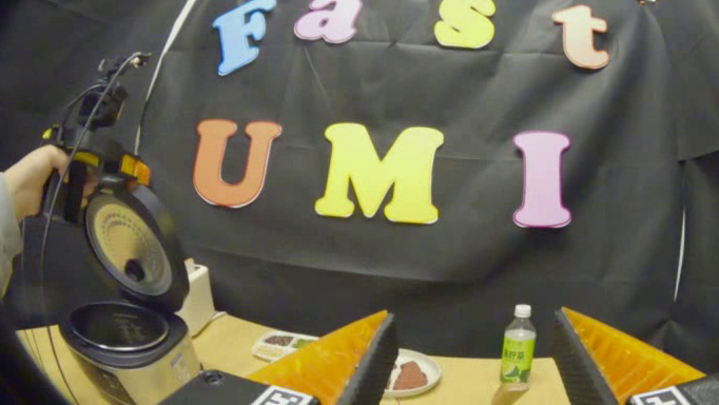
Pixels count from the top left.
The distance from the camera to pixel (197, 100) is 38.8 in.
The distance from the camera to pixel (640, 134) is 28.5 in.
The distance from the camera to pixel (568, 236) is 31.1 in.
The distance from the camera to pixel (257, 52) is 39.6 in.
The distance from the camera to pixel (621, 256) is 28.4 in.
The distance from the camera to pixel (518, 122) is 34.3 in.
